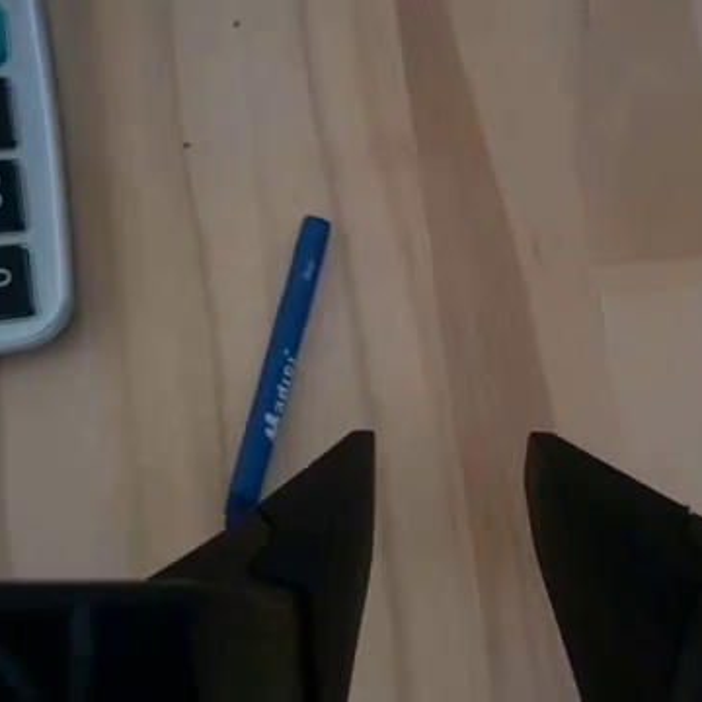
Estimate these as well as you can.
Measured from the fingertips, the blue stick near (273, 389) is 6.9 cm away.
